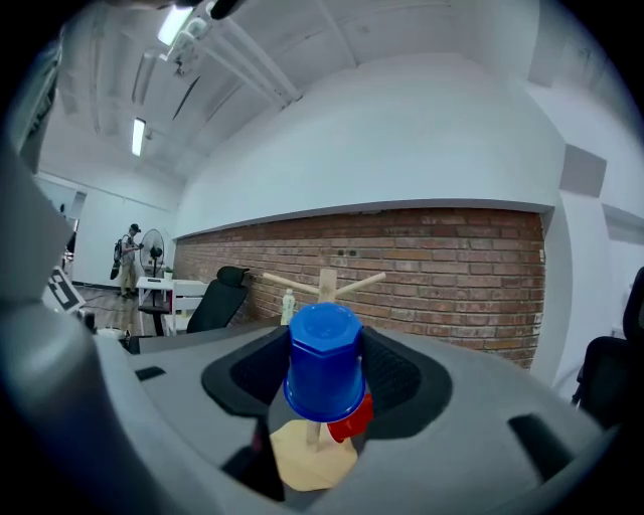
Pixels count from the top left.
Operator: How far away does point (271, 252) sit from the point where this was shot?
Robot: About 1.144 meters.
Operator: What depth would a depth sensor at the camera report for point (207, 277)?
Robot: About 1.690 meters.
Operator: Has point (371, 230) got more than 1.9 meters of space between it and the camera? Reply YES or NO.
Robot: NO.
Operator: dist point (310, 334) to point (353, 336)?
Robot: About 0.028 meters.
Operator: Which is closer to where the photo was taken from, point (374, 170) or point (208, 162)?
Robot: Point (374, 170).
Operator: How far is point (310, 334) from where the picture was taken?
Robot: About 0.091 meters.
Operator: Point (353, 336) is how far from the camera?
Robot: About 0.089 meters.
